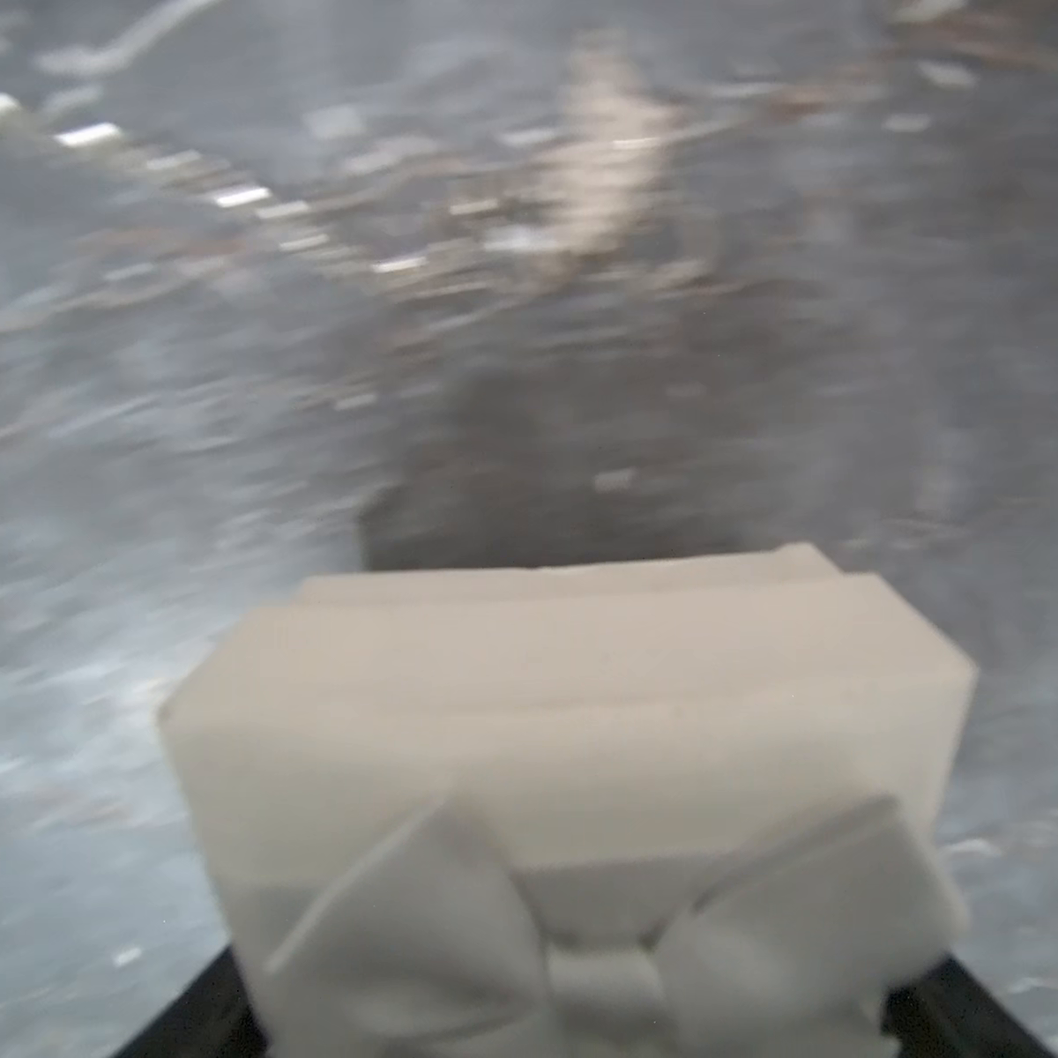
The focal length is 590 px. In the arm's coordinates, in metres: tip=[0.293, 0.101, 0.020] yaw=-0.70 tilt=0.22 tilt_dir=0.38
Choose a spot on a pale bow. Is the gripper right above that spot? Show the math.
Pale bow: at (830, 912)
Going straight down, the gripper lands at: (616, 807)
Error right in the image ≈ 0.016 m
Error up in the image ≈ 0.023 m (as if seen from straight overhead; perspective puts the point's pixel below the landing spot)
Image right, in the arm's axes = (cos(yaw), sin(yaw)) = (cos(-0.70), sin(-0.70)) = (0.765, -0.644)
Image up, in the arm's axes = (-sin(yaw), cos(yaw)) = (0.644, 0.765)
Move = error right * image right + error up * image up = 0.016 * (0.765, -0.644) + 0.023 * (0.644, 0.765) = (0.027, 0.007) m
New position = tip + move = (0.293, 0.101) + (0.027, 0.007) = (0.320, 0.108) m
Length of the move = sqrt(0.027^2 + 0.007^2) = 0.028 m
Lined up (within 0.02 m)? 0.028 >= 0.02, so no
